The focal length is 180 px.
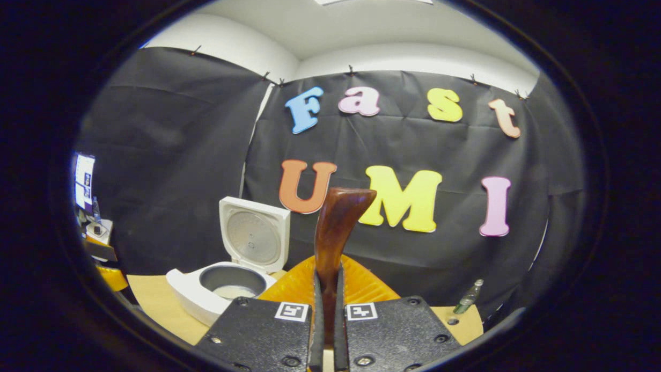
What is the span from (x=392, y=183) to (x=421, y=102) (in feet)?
1.799

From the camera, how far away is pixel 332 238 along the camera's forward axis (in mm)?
101

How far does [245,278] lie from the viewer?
401mm

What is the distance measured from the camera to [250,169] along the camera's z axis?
0.959 meters

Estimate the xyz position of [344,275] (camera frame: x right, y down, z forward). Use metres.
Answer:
(0.010, 0.071, 0.105)

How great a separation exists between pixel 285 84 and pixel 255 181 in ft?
2.772

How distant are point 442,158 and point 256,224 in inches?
32.02

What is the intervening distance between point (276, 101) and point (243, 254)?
3.616 ft

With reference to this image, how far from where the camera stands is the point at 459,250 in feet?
1.834

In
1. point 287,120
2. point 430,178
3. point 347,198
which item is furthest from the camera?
point 287,120

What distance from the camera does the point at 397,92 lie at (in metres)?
0.791

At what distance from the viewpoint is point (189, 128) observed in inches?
26.73

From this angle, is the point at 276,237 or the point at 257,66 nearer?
the point at 276,237

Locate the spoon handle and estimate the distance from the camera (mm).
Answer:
(333, 233), 100 mm

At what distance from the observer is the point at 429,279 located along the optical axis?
584mm

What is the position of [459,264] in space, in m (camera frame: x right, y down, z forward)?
(0.601, 0.407, 0.542)

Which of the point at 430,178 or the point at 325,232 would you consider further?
the point at 430,178

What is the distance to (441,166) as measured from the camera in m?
0.677

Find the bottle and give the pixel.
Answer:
(468,298)

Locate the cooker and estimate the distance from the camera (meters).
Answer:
[218,292], 0.311 meters
